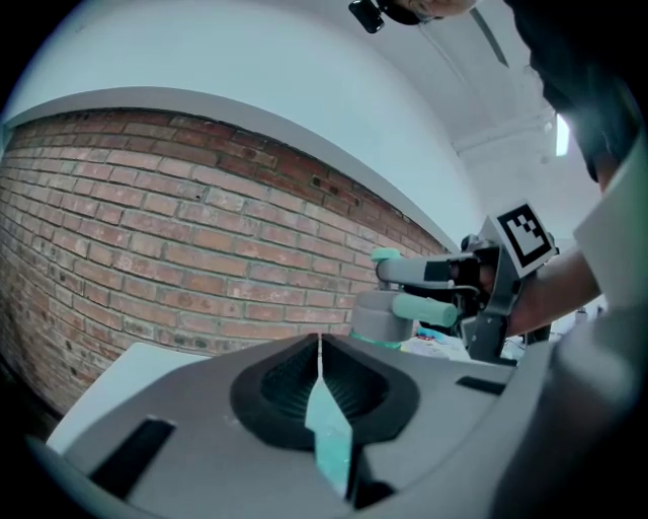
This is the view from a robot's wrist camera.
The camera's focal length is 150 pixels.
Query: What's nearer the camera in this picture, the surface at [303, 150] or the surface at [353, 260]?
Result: surface at [303, 150]
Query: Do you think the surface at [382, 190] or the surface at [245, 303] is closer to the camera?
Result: surface at [245, 303]
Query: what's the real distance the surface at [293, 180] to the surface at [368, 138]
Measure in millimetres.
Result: 320
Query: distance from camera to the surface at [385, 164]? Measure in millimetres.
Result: 499
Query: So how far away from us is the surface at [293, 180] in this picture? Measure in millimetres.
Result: 476
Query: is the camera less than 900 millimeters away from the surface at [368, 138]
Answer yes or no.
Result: Yes
